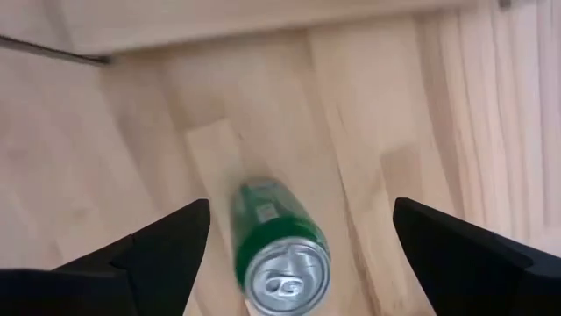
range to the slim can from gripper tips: 53 millimetres
